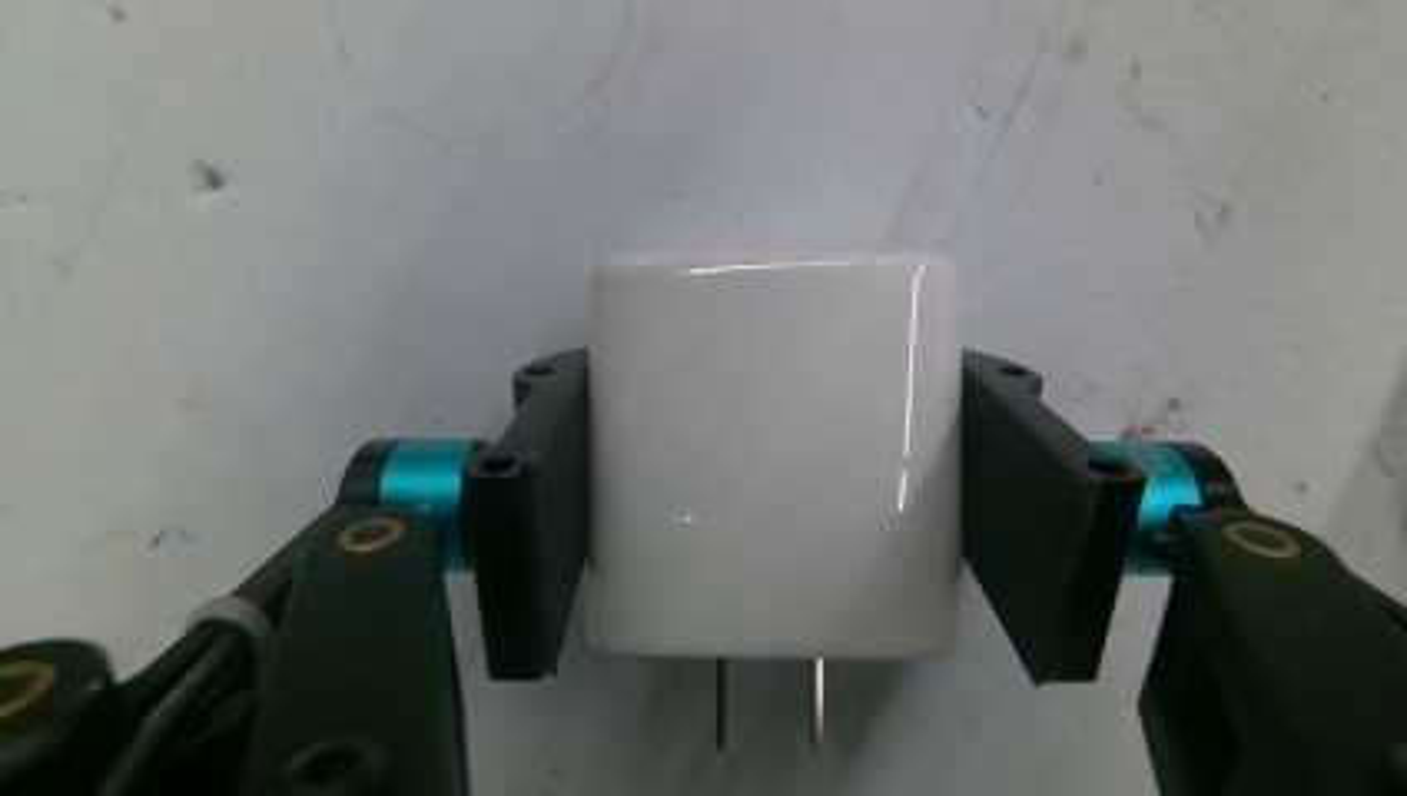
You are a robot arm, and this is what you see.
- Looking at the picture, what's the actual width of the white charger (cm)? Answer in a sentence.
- The width across the white charger works out to 4.2 centimetres.
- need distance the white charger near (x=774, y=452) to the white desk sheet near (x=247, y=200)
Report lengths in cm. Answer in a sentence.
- As the crow flies, the white charger to the white desk sheet is 9.6 centimetres.
